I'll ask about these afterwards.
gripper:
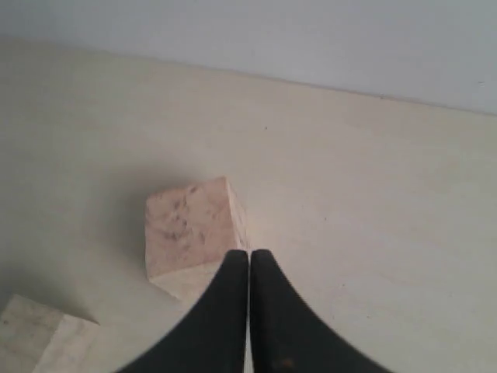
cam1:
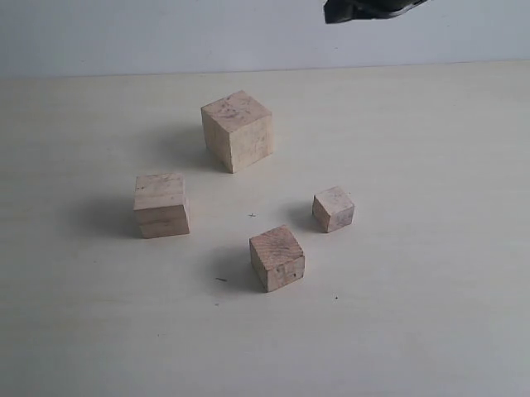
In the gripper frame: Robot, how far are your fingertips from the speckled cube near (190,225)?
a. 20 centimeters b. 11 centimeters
a. 20 centimeters
